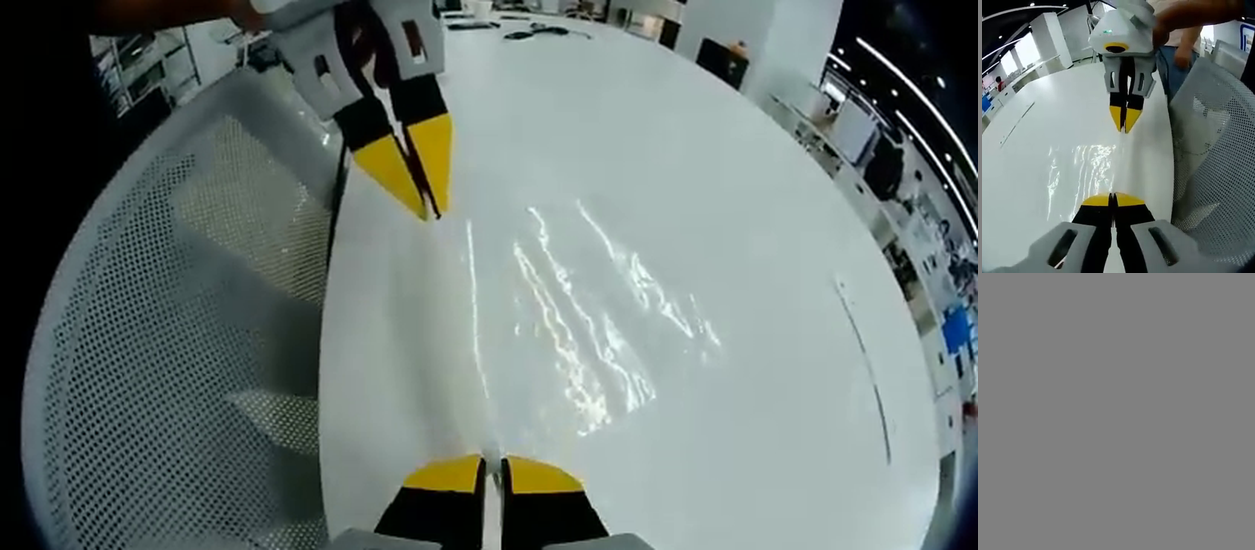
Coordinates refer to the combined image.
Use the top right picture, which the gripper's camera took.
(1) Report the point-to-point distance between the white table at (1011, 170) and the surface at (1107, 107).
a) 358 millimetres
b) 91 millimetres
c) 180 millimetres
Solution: a)
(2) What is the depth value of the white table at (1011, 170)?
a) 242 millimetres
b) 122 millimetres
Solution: a)
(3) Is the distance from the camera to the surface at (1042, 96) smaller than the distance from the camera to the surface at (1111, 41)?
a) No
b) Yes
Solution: a)
